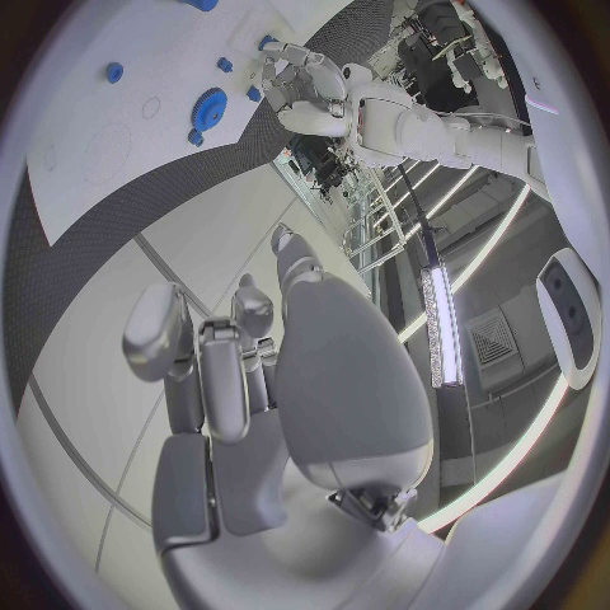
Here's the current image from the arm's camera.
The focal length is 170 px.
### Given the spot at x=237, y=125 and the spot at x=278, y=205, return the one farther from the camera. Answer in a sentence.
Between the spot at x=237, y=125 and the spot at x=278, y=205, the greater distance from the camera belongs to the spot at x=278, y=205.

### From where this photo was taken, how far away is the spot at x=159, y=389? Answer in a sentence.
The spot at x=159, y=389 is at a depth of 82.0 centimetres.

### How far from the spot at x=278, y=205 is the spot at x=153, y=390? Answer in a sentence.
Going straight from the spot at x=153, y=390 to the spot at x=278, y=205 covers 133.9 centimetres.

### camera to the spot at x=192, y=132 distance pls
Answer in a sentence.
The spot at x=192, y=132 has a depth from the camera of 18.6 centimetres.

### Is the spot at x=276, y=182 more distant from the camera than 61 centimetres?
Yes.

